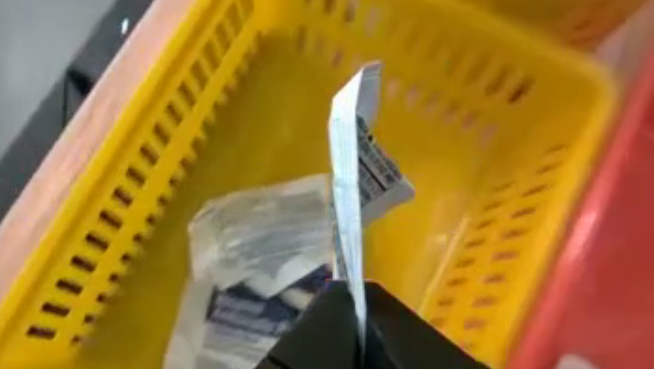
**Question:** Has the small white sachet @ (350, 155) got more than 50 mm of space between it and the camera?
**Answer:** Yes.

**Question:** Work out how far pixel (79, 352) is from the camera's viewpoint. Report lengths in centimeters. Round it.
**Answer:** 17 cm.

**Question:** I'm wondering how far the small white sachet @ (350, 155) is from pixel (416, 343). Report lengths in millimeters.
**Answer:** 32 mm.

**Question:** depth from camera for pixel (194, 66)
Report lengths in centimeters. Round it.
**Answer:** 18 cm.

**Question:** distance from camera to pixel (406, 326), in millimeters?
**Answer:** 86 mm.

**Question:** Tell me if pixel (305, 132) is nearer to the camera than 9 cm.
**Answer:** No.

